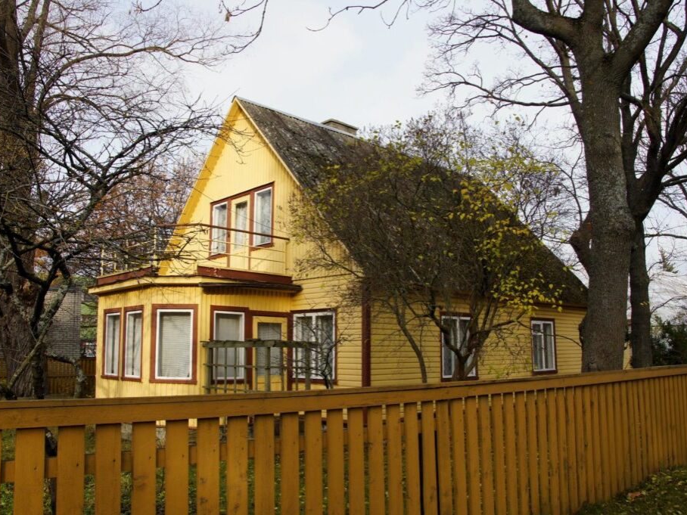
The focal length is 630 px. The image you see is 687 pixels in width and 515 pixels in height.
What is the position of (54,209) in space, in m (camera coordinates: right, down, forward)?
(-2.55, -0.43, 5.58)

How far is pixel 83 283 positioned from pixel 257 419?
17571 millimetres

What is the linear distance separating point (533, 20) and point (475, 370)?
917 centimetres

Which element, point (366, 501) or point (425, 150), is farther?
point (425, 150)

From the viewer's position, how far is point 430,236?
36.9 feet

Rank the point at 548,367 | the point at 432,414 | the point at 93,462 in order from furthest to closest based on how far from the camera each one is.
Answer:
the point at 548,367, the point at 432,414, the point at 93,462

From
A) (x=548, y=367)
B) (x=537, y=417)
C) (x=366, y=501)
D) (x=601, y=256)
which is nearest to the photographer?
(x=537, y=417)

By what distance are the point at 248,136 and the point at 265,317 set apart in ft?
25.1

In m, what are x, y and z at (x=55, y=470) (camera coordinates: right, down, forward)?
(-1.44, 1.07, 3.16)

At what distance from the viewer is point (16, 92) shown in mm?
6029

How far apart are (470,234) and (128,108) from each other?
6.69 meters

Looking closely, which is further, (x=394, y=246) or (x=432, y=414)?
(x=394, y=246)

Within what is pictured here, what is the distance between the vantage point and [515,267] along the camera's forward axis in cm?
1138

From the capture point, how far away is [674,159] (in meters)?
14.2

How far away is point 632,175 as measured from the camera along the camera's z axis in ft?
47.0

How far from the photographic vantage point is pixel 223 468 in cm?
767

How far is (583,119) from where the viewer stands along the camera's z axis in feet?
30.6

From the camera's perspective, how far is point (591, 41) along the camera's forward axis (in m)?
9.23

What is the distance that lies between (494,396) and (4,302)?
33.9 feet

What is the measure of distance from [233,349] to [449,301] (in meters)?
5.40

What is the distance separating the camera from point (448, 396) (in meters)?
4.92

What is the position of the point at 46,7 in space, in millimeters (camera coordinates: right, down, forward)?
(-7277, -6118, 15471)
